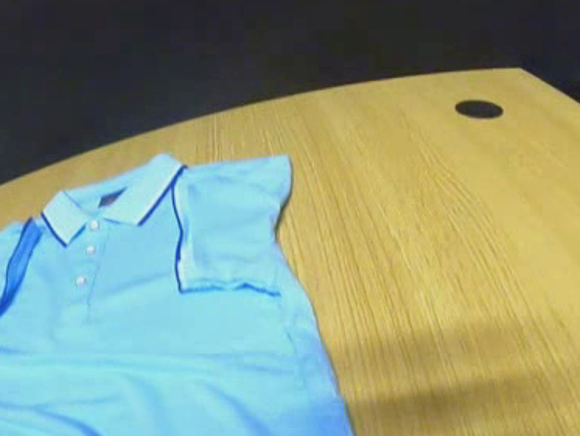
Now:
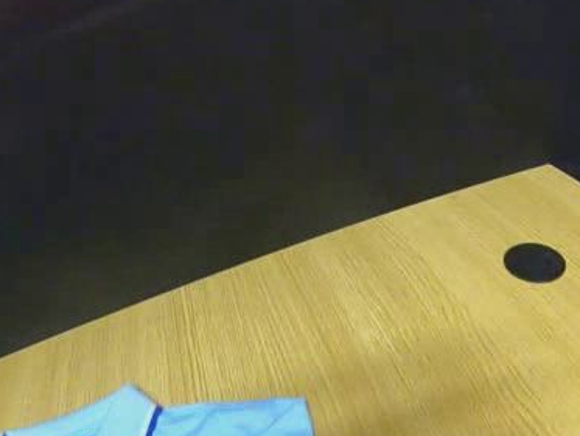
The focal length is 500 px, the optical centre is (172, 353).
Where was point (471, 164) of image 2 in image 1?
[446, 55]
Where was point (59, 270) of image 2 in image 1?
[126, 91]
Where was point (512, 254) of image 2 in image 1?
[462, 107]
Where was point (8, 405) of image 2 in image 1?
[68, 187]
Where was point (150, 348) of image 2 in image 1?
[184, 148]
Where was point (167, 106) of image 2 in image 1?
out of view
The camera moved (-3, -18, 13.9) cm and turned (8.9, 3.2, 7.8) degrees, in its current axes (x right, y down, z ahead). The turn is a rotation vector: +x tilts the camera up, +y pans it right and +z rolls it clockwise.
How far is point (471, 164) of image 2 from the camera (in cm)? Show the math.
In image 1: (446, 55)
Lens distortion: too large to triangulate
Estimated depth ≈ 38.5 cm
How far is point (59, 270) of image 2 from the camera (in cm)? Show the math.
In image 1: (126, 91)
Lens distortion: too large to triangulate
Estimated depth ≈ 44.2 cm
